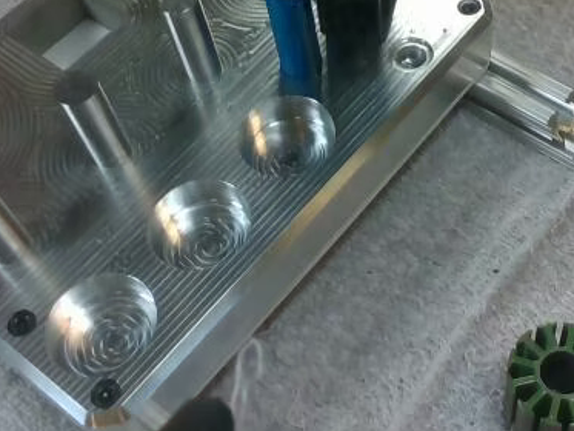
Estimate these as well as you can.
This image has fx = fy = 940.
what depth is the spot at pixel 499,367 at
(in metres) 0.367 m.
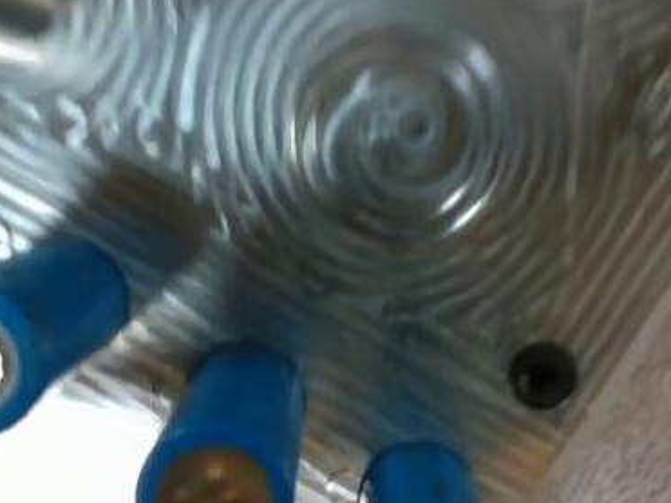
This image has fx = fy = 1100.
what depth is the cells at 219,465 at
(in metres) 0.124 m.
